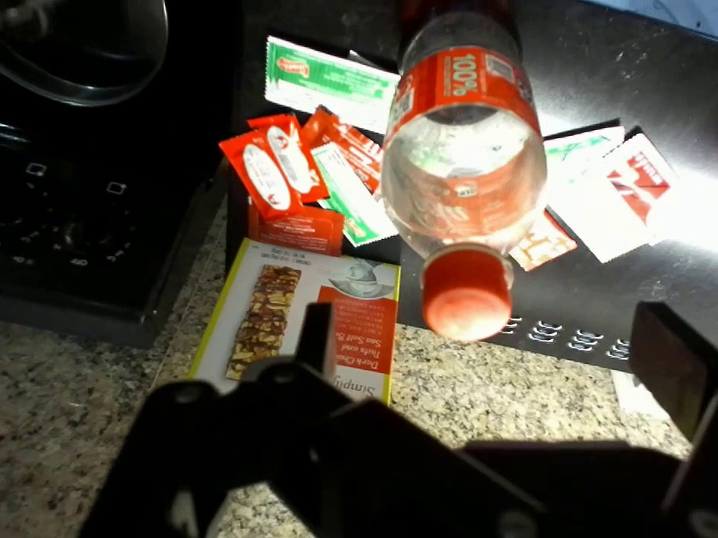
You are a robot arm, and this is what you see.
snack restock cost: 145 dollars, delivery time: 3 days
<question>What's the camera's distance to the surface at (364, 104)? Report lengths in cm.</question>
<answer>36.8 cm.</answer>
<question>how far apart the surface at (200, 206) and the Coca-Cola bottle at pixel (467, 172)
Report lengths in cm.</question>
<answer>39.3 cm.</answer>
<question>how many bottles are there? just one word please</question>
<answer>one</answer>
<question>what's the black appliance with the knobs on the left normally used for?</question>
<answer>it's a stove, used for cooking food.</answer>
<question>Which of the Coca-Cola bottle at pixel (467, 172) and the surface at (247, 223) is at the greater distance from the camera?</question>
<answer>The surface at (247, 223).</answer>
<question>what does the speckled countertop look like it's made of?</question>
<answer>it looks like it's made of granite or a similar speckled stone.</answer>
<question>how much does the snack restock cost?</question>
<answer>145 dollars</answer>
